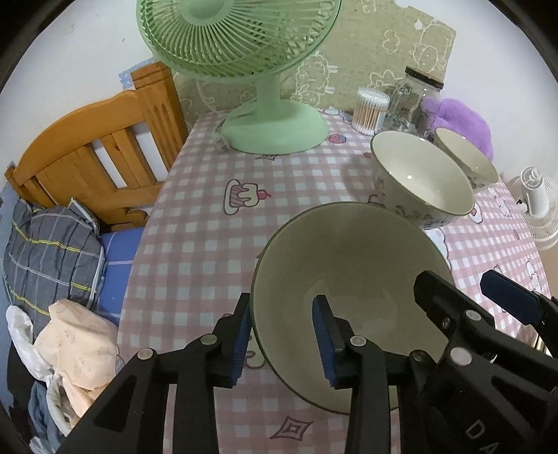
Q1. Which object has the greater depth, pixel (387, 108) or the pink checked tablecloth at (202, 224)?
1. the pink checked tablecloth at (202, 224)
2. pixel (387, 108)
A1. 2. pixel (387, 108)

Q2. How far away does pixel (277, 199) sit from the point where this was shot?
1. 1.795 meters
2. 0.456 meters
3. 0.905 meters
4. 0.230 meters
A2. 4. 0.230 meters

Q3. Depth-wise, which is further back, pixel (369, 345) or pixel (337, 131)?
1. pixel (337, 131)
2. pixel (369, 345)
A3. 1. pixel (337, 131)

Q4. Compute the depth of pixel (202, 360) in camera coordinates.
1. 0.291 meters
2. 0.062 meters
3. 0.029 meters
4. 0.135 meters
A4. 2. 0.062 meters

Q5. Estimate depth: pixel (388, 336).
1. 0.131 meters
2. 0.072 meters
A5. 1. 0.131 meters

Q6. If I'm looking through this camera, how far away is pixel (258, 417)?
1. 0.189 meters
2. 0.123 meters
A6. 2. 0.123 meters

